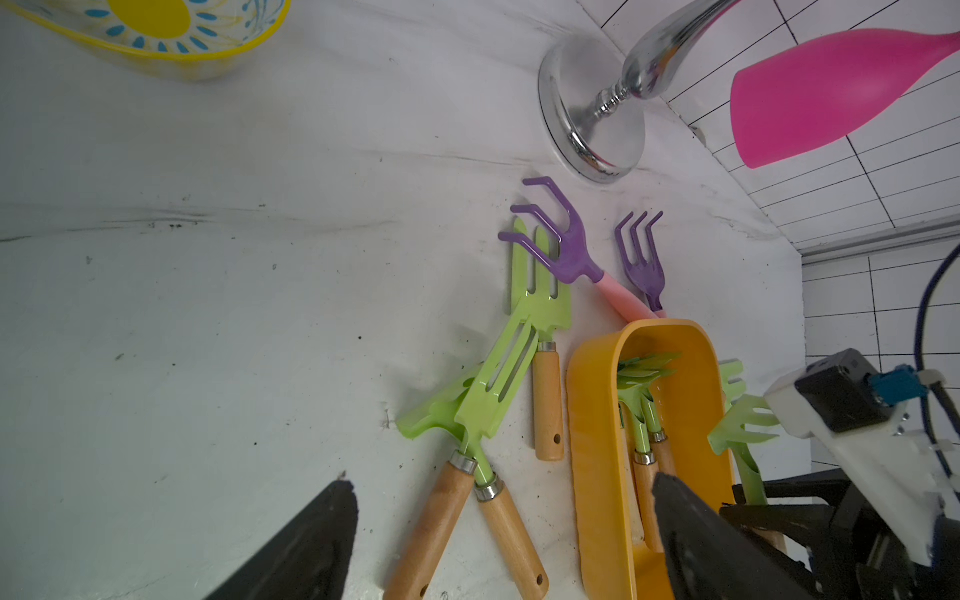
the smaller purple fork located at column 642, row 260 lateral side vs the fingertips:
right
the smaller purple fork located at column 642, row 260 approach-axis distance ahead of gripper (cm):
30.7
